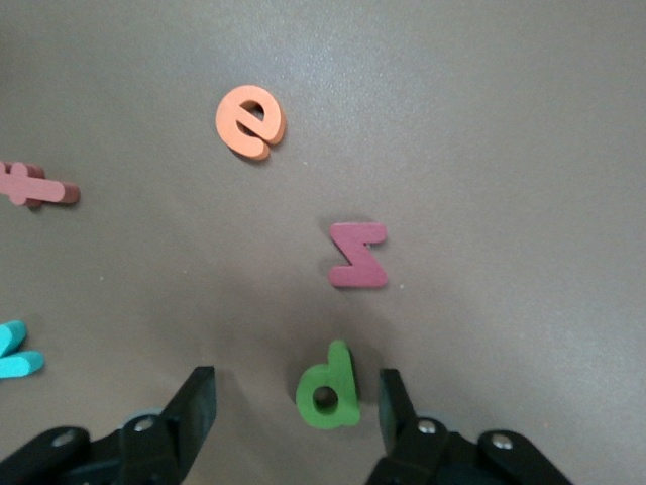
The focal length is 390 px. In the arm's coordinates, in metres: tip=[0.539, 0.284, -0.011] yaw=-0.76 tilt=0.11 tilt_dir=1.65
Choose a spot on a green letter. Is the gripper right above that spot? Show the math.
Green letter: pixel (327, 388)
Spot straight below the gripper: (299, 386)
Offset right in the image: about 0.012 m
Offset up in the image: about 0.000 m
Image right, in the arm's axes = (cos(yaw), sin(yaw)) = (cos(-0.76), sin(-0.76)) = (0.725, -0.689)
Image up, in the arm's axes = (-sin(yaw), cos(yaw)) = (0.689, 0.725)
Move = offset right * image right + offset up * image up = 0.012 * (0.725, -0.689) + 0.000 * (0.689, 0.725) = (0.009, -0.008) m
Goal = tip + move = (0.539, 0.284) + (0.009, -0.008) = (0.548, 0.276) m
Distance to move = sqrt(0.009^2 + (-0.008)^2) = 0.012 m
Lined up (within 0.02 m)? 0.012 < 0.02, so yes
